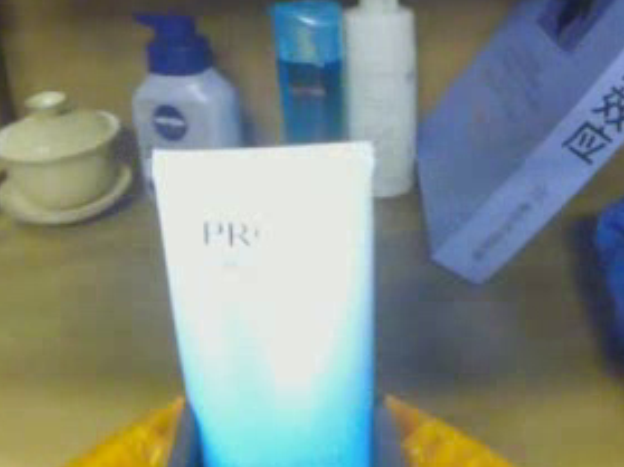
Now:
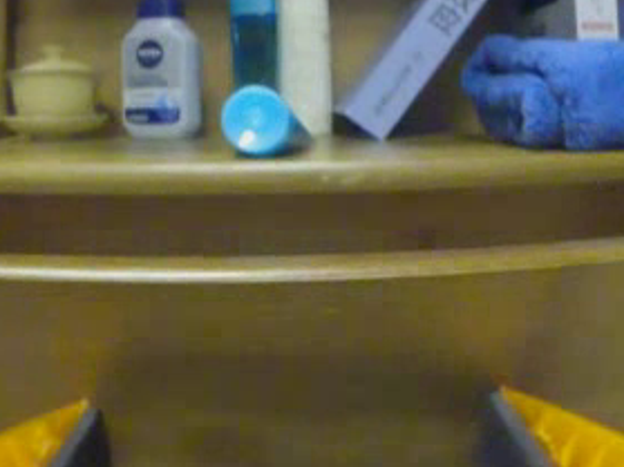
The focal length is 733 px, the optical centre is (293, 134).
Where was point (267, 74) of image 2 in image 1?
[331, 135]
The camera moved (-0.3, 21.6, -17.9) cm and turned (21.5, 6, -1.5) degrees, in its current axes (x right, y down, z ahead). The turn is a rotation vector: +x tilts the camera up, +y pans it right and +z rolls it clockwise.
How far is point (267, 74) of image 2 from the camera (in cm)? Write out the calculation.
Match in image 1: (331, 135)
Lens distortion: too large to triangulate
Estimated depth ≈ 58.5 cm
